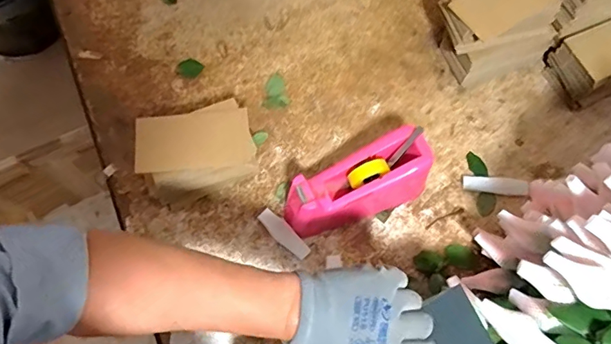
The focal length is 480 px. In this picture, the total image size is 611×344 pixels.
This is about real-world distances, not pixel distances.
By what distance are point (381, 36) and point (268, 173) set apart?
303 mm

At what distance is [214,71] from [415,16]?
347 millimetres

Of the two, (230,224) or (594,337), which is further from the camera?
(230,224)

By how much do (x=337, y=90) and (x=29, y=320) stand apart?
0.54 m

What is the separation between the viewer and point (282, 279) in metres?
0.43

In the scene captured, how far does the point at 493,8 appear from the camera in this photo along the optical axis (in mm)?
661

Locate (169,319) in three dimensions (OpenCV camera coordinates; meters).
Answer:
(-0.109, 0.118, 0.384)

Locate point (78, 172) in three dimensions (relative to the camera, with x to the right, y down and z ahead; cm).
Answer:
(-60.6, 0.0, 129.7)

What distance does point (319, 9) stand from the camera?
810mm

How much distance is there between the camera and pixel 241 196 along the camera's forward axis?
691mm

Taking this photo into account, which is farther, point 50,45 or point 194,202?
point 50,45

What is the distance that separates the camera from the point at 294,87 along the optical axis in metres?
0.76

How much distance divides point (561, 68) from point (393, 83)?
24.9 cm

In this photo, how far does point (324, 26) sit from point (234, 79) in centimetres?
17.8

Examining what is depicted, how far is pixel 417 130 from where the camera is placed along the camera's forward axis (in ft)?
2.02

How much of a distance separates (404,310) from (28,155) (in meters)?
1.05

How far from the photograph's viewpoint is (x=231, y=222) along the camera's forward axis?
0.68 m

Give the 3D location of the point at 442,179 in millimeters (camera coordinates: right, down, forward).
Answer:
(203, 11, 707)

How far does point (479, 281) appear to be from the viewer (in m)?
0.61

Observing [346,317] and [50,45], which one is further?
[50,45]

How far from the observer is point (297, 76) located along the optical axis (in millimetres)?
768

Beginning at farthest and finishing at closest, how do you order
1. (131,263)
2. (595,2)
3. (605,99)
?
(605,99) → (595,2) → (131,263)

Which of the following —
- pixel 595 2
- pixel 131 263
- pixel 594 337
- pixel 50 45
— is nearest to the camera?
pixel 131 263
